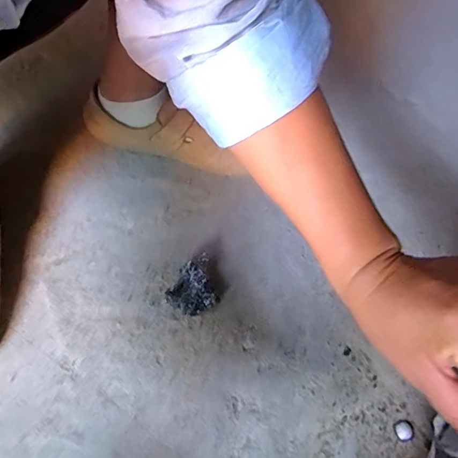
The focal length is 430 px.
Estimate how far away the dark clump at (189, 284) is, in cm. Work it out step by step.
Opposite edges: (166, 300), (210, 277)
Physical size ~ 5.6 cm
Size in pixels = sqrt((210 - 166)**2 + (300 - 277)**2) = 50 px
Depth = focal length * physical size / size in pixels = 430 * 5.6 / 50 = 48.2 cm
